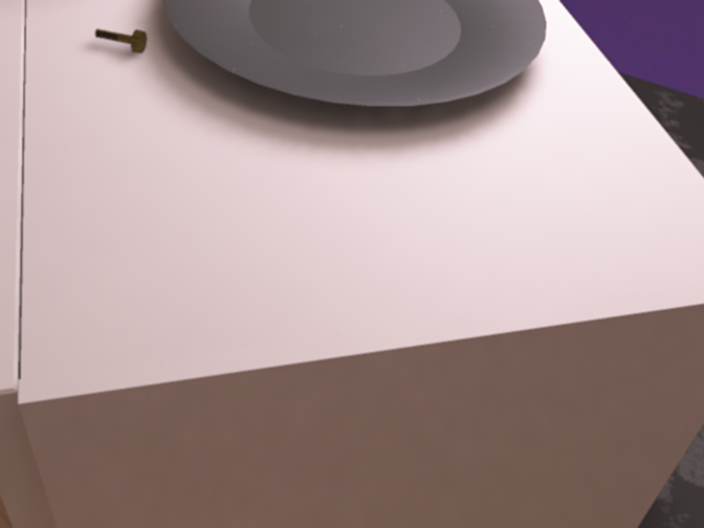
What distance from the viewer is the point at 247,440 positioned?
28.2 centimetres

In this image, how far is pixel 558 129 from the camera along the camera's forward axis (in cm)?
36.0

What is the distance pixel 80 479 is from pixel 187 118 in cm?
14.4

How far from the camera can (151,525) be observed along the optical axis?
305 mm

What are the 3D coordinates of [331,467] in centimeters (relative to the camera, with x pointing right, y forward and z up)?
(-0.7, 30.8, -7.3)

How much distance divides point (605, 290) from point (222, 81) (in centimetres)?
17.9

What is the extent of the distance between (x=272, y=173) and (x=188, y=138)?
1.49 inches

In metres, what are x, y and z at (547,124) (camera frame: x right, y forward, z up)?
(0.083, 0.362, 0.059)

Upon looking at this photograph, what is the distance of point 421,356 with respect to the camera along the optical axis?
0.898 ft

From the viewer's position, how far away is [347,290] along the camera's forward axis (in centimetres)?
28.4

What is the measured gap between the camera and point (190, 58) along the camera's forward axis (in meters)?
0.374

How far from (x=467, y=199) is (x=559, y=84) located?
0.099 m

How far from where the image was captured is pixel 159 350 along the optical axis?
0.260 metres

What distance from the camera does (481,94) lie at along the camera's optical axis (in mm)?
374
